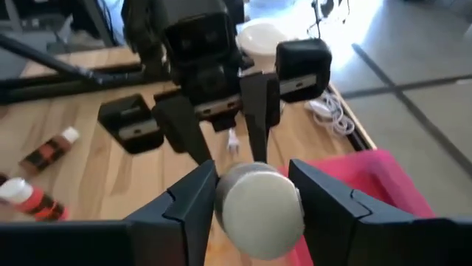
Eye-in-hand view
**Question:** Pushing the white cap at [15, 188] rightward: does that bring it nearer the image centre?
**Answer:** Yes

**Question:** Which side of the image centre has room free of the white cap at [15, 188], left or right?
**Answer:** Right

